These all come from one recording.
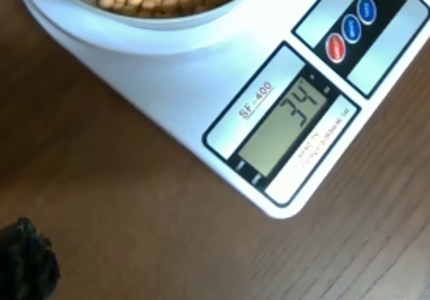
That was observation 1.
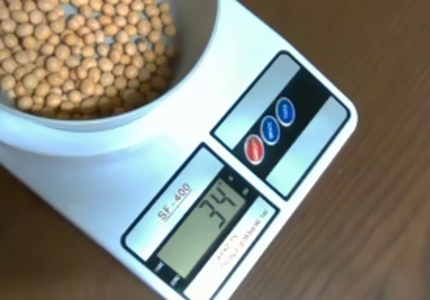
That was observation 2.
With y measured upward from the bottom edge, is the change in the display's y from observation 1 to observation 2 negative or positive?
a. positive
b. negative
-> b.
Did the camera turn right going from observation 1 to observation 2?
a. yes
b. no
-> a.
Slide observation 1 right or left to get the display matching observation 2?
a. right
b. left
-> b.
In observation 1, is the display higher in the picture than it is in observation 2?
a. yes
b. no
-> a.
